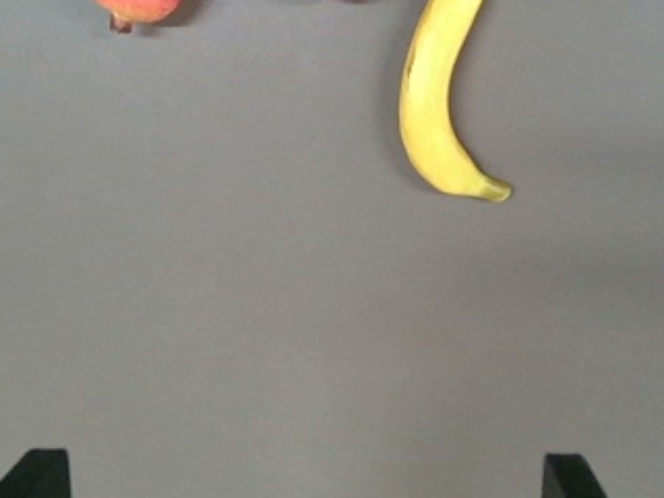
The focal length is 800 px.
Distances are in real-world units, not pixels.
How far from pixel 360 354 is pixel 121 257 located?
0.716 feet

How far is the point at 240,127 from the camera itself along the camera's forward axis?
0.644 metres

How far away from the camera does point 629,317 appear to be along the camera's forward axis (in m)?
0.652

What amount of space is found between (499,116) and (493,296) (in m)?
0.148

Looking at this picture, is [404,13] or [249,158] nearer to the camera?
[404,13]

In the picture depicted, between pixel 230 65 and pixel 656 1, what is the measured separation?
332 mm

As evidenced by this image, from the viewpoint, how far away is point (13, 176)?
674 millimetres

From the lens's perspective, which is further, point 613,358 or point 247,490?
point 247,490

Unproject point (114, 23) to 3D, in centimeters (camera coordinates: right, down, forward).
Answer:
(-16.2, -16.9, 59.3)

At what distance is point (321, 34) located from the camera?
61.8 cm

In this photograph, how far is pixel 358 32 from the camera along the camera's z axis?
615mm

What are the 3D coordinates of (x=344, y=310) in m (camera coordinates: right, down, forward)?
(0.011, 0.051, 0.676)

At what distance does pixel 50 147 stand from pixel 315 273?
242 millimetres

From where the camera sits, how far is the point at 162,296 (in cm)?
68.9

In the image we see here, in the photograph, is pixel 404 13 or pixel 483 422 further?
pixel 483 422

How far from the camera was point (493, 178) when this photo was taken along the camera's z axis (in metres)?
0.623

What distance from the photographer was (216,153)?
2.139 feet
